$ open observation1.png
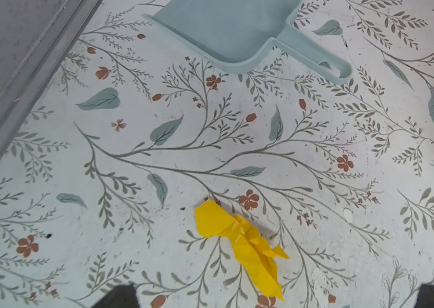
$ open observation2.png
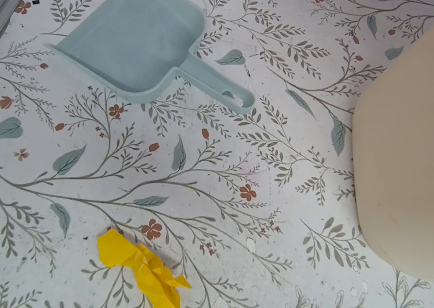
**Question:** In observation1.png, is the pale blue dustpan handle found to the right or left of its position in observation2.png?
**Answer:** right

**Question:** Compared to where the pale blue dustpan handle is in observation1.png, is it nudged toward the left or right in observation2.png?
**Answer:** left

